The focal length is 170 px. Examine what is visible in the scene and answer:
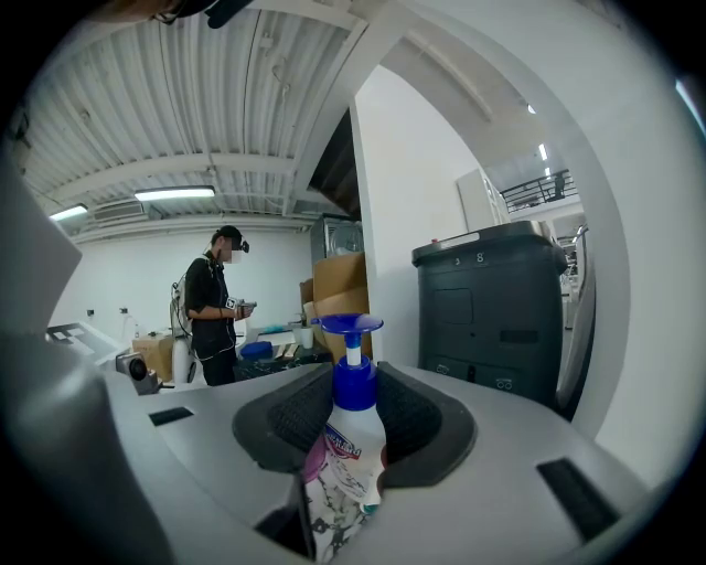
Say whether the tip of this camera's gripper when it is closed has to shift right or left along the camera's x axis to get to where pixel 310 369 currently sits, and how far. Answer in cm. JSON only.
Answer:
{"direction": "left", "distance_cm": 2.0}

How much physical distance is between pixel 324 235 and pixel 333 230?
0.386 ft

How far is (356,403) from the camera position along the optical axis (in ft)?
0.314

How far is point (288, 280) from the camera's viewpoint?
321.0cm

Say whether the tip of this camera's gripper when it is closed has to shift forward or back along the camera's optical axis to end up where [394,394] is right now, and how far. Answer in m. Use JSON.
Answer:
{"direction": "back", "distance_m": 0.023}

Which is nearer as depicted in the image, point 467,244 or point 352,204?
point 467,244

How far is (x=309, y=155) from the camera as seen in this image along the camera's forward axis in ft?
5.058

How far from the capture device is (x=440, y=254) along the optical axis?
545mm

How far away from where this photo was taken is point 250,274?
2871 millimetres

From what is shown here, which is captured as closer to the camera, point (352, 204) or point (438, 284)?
point (438, 284)

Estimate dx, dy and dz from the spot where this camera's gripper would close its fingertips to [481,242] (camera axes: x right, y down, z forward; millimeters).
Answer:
(377, -171, 303)

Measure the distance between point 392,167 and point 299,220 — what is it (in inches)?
97.10

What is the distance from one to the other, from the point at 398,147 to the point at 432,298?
1133 millimetres

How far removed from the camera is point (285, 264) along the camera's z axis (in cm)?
320.3

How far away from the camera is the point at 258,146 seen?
4.871 ft

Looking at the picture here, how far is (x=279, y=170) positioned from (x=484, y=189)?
2293 mm

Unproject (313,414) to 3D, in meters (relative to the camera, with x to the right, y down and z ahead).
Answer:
(-0.023, 0.075, 0.079)

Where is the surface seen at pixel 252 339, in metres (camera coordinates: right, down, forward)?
(-0.804, 0.445, 1.167)

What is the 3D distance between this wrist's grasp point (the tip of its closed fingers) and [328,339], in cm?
86.4

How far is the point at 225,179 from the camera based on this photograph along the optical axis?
1.831m

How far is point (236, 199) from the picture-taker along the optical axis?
240.7 cm

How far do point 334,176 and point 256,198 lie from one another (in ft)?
5.139

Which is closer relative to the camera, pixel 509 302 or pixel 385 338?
pixel 509 302

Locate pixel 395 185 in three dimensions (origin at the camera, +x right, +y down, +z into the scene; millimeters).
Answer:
(258, -603, 938)

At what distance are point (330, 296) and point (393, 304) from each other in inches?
14.00

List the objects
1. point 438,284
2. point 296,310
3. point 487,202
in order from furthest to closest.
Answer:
1. point 296,310
2. point 487,202
3. point 438,284

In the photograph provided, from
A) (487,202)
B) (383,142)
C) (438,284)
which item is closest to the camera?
(438,284)
